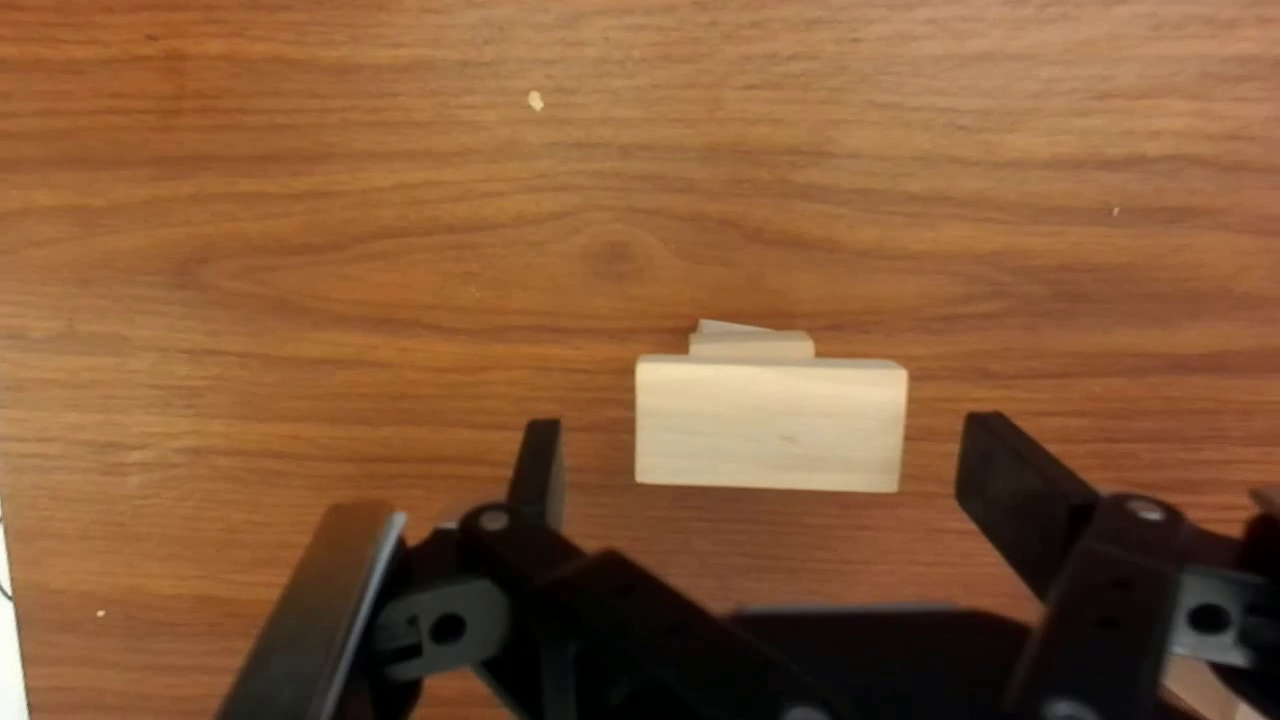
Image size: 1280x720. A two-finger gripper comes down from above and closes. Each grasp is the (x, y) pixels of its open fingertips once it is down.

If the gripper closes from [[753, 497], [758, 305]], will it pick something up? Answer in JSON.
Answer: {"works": true}

